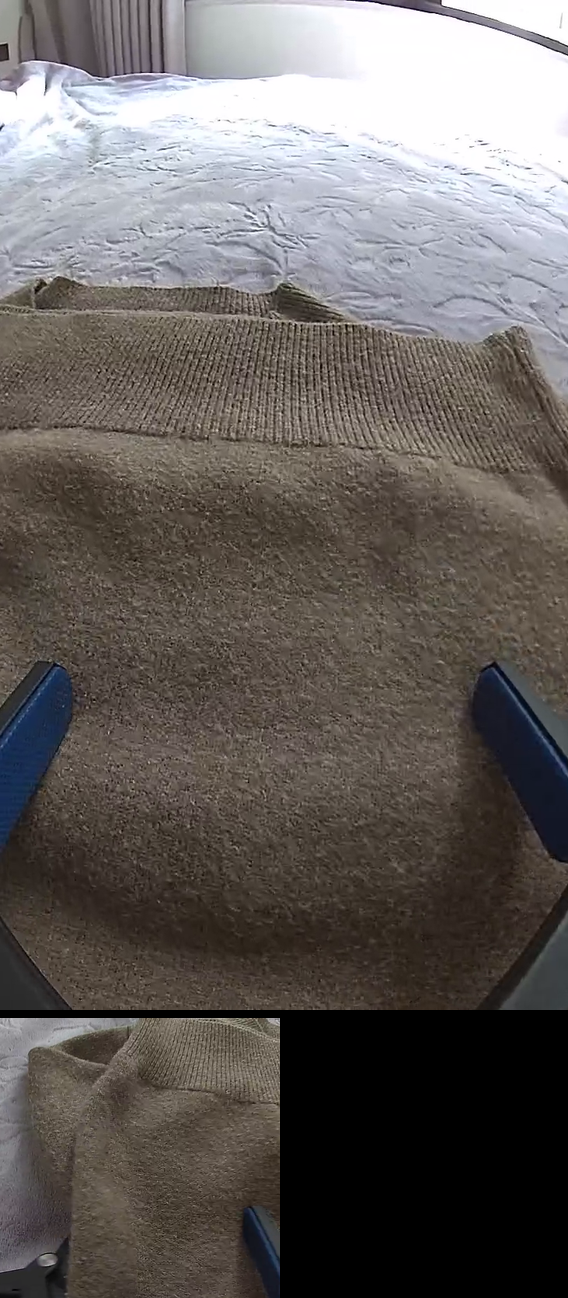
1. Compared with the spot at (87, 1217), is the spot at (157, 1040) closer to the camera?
Nope
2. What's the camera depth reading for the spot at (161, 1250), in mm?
95
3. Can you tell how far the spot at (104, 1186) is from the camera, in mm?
99
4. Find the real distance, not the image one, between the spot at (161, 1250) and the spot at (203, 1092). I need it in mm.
80
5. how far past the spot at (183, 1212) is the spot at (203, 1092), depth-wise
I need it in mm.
25
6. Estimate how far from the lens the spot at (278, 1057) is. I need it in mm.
150
